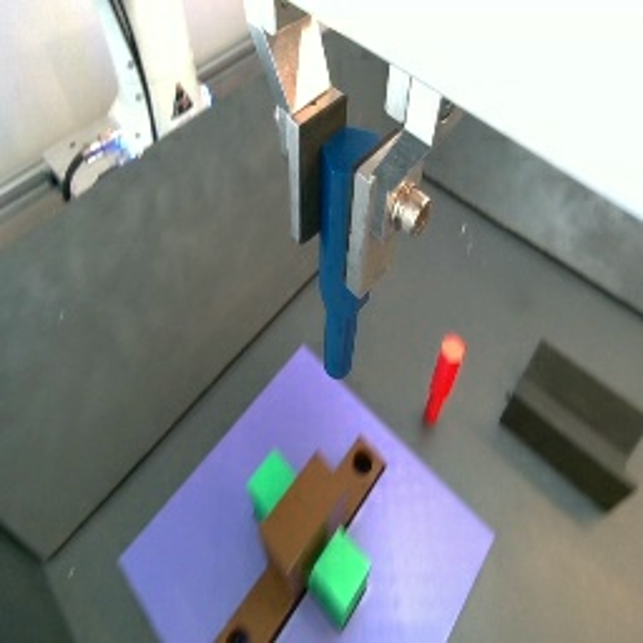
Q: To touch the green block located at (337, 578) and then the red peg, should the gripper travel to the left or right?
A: right
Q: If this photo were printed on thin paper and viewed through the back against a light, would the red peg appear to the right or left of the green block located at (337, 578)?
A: left
